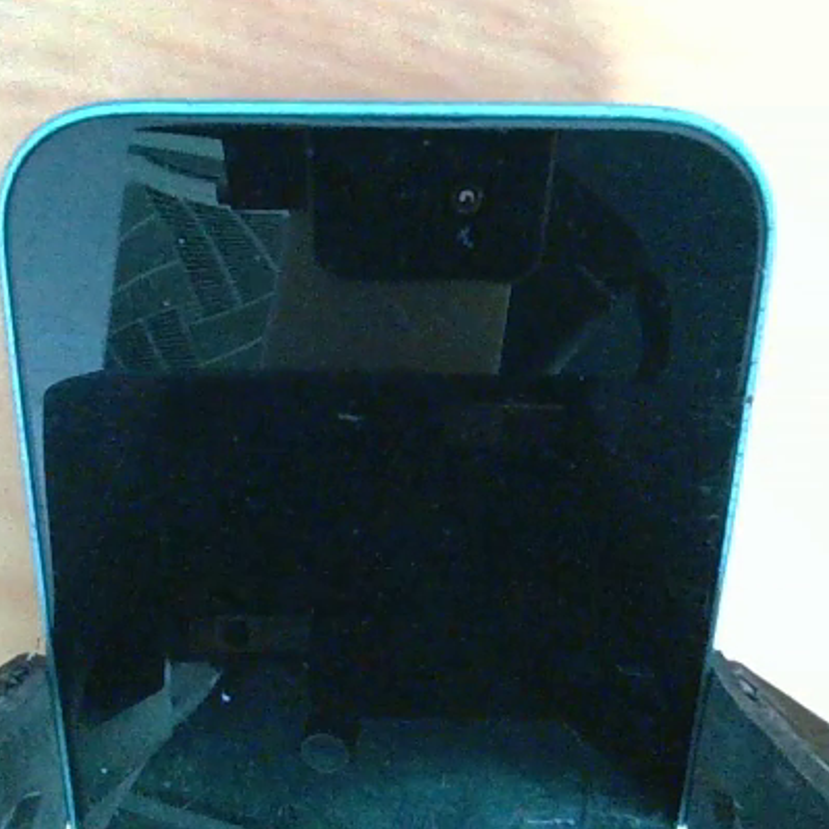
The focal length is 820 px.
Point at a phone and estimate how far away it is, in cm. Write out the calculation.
Position in the image: (385, 379)
Endpoints: (32, 510), (730, 510)
Span in the image = 730 − 32 = 698 px
Physical span ≈ 7.1 cm
Depth = focal length × physical span ÷ span in the image = 820 × 7.1 ÷ 698 = 8.3 cm
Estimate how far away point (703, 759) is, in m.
0.09
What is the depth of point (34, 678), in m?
0.09
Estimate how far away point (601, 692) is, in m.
0.09
